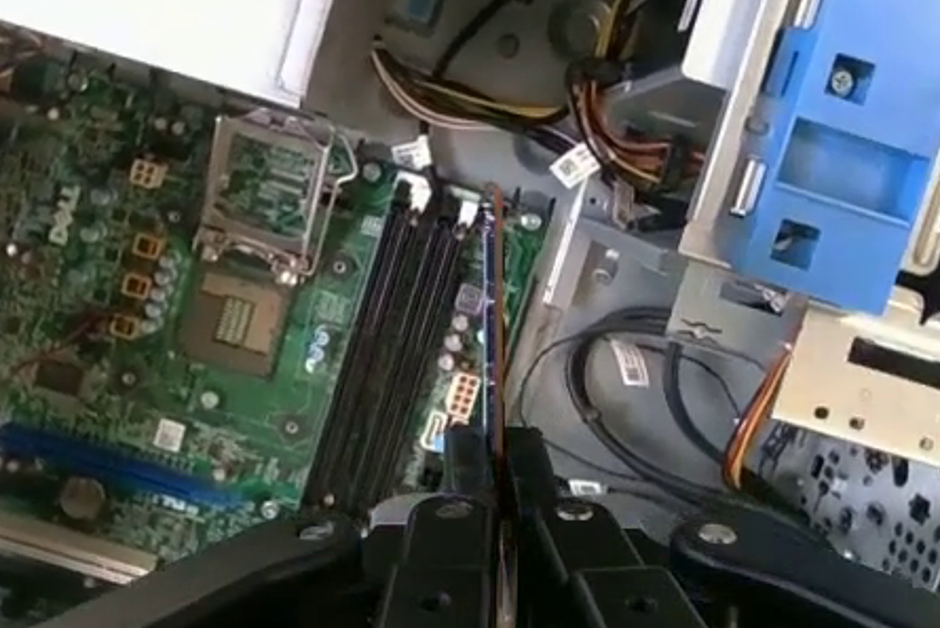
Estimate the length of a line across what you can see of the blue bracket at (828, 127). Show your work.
True size ≈ 4.5 cm
Endpoints: (758, 104), (932, 163)
Size in pixels = √((932 − 758)² + (163 − 104)²) = 184 px
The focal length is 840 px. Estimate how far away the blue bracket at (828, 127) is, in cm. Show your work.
Depth = focal length × true size ÷ size in pixels = 840 × 4.5 ÷ 184 = 20.5 cm
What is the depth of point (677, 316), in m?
0.324
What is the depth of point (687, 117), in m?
0.286
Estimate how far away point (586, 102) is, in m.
0.320
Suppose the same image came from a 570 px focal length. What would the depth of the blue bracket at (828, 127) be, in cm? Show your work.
Depth = focal length × true size ÷ size in pixels = 570 × 4.5 ÷ 184 = 13.9 cm
